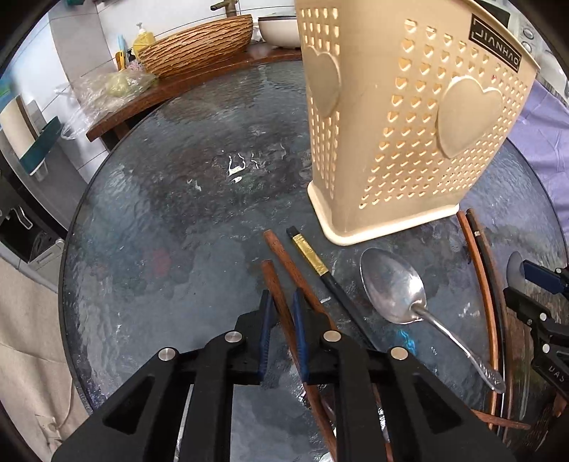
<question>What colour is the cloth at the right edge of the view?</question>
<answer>Light purple</answer>
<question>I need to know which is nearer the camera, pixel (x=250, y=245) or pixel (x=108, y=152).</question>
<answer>Pixel (x=250, y=245)</answer>
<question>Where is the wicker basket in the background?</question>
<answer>The wicker basket is on a wooden counter behind the table.</answer>
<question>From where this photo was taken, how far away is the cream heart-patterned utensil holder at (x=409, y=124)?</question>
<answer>About 65 mm</answer>
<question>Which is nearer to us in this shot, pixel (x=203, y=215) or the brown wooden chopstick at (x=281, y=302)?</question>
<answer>The brown wooden chopstick at (x=281, y=302)</answer>
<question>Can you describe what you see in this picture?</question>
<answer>Your black gripper is over a dark, glossy round table with chopsticks, spoons and a perforated plastic container with hearts on it, and there is a kitchen counter in the background.</answer>
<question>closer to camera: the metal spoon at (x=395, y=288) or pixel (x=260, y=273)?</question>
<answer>The metal spoon at (x=395, y=288)</answer>
